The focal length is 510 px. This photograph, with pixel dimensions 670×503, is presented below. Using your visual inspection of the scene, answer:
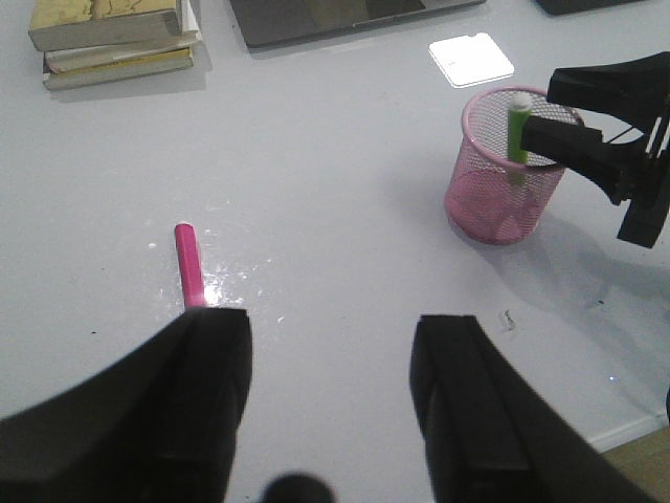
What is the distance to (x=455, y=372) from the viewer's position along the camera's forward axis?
0.092 m

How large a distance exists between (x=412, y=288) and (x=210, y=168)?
0.219 meters

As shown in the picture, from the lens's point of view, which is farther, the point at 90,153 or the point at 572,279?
the point at 90,153

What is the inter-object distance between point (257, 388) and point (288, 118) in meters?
0.273

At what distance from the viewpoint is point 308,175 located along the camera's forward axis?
47.6 cm

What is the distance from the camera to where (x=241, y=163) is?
485 millimetres

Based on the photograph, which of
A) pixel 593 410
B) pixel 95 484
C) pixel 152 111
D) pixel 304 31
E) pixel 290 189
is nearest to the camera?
pixel 95 484

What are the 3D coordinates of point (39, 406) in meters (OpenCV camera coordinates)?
(-0.043, 0.026, 0.075)

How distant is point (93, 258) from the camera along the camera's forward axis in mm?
423

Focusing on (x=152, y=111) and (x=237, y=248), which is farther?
(x=152, y=111)

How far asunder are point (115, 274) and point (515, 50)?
1.571ft

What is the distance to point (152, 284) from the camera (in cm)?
40.9

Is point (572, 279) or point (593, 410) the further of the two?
point (572, 279)

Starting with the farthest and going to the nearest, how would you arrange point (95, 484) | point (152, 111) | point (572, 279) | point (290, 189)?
point (152, 111)
point (290, 189)
point (572, 279)
point (95, 484)

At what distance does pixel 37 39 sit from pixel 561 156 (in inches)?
19.38

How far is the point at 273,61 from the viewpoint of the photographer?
572mm

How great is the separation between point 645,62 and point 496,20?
31.8cm

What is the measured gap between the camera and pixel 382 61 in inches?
22.53

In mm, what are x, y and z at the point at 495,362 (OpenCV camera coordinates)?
(30, 25, 96)

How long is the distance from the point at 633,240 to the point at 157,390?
0.341m

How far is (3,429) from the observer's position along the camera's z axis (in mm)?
69

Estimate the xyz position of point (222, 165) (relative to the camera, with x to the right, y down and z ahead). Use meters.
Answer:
(-0.107, -0.059, 0.484)

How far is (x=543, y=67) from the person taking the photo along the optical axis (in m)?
0.567
